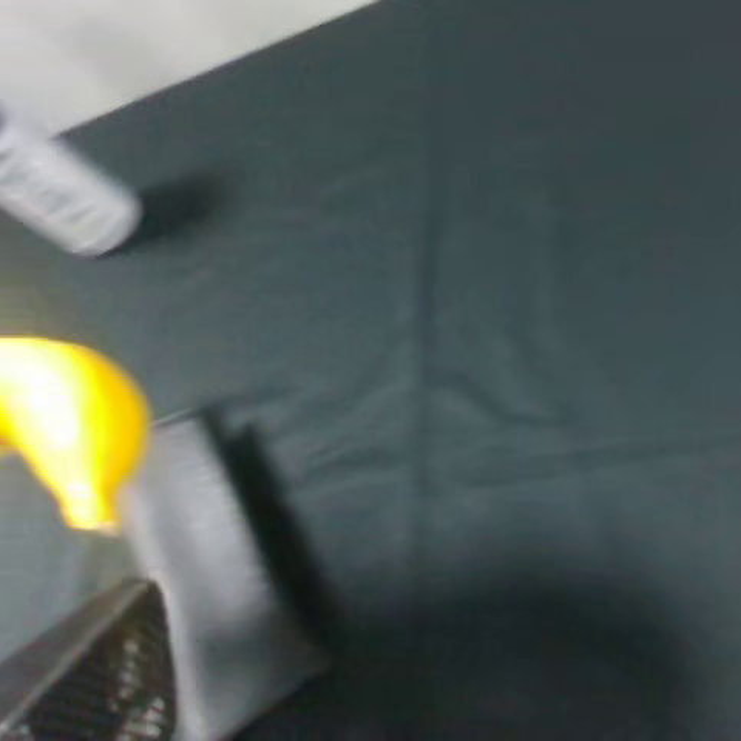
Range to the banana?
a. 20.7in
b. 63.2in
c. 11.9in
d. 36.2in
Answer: c.
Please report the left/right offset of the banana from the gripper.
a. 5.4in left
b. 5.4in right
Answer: a.
